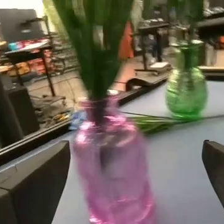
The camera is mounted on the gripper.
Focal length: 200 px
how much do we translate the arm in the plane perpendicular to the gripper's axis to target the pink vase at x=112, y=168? Left 1.6 centimetres, down 3.5 centimetres.
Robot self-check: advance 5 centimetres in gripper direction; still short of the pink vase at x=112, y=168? No.
